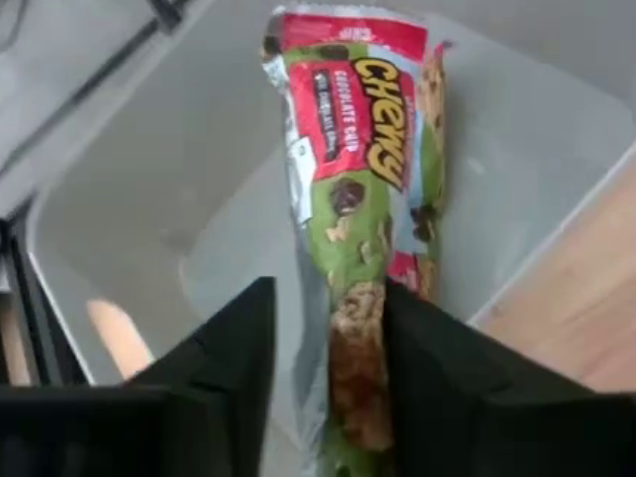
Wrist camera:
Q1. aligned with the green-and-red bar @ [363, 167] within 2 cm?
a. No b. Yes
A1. a

